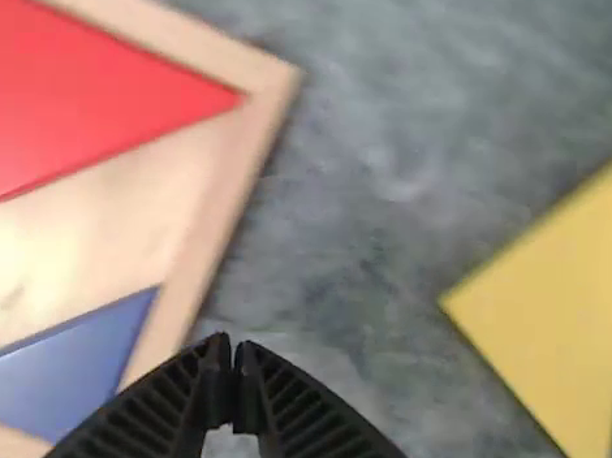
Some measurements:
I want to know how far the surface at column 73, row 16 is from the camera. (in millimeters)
146 mm
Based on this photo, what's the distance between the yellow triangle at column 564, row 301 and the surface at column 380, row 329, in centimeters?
4.9 cm
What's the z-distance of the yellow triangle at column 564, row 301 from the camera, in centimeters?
16.2 cm
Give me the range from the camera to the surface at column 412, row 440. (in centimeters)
16.6 cm
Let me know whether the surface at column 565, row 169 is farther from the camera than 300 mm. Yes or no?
no
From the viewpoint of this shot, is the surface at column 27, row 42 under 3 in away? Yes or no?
no
